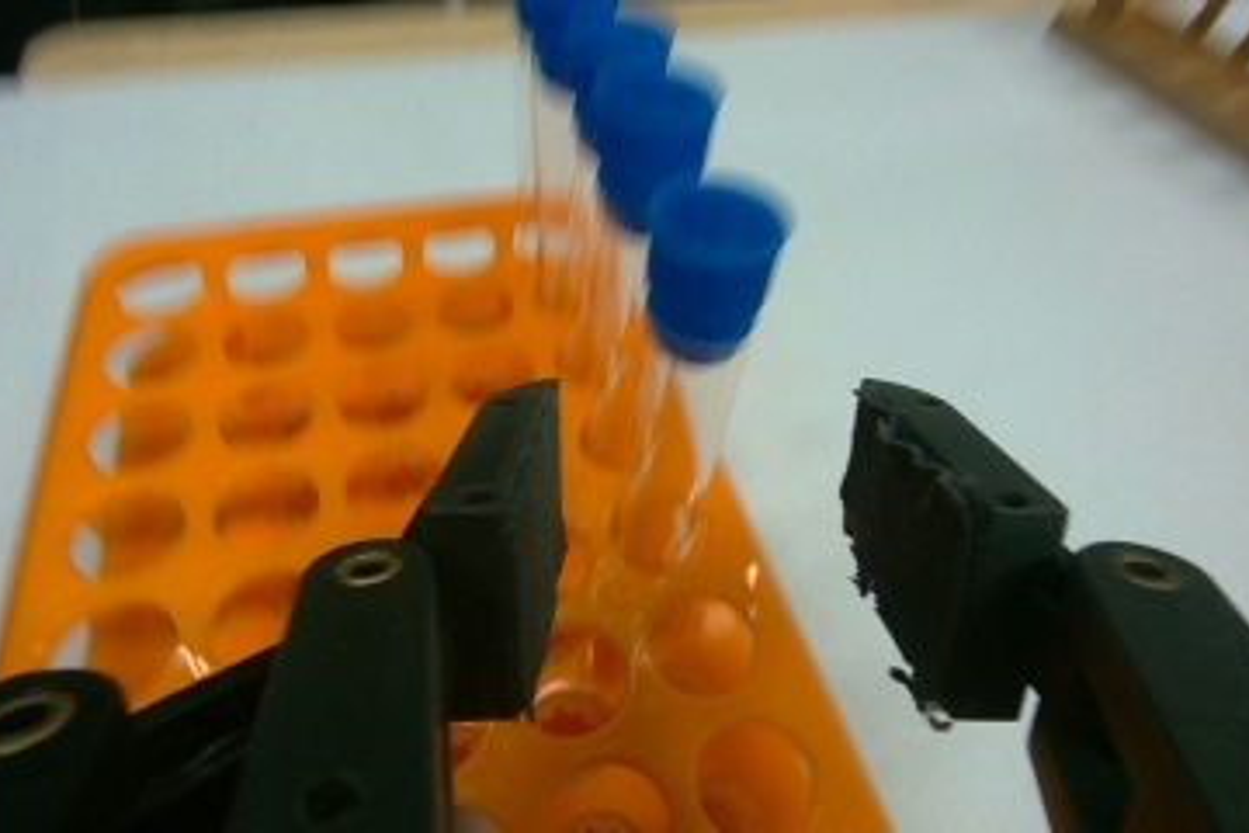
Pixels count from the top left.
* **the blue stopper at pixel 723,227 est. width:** 1.4 cm
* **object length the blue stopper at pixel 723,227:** 2.1 cm
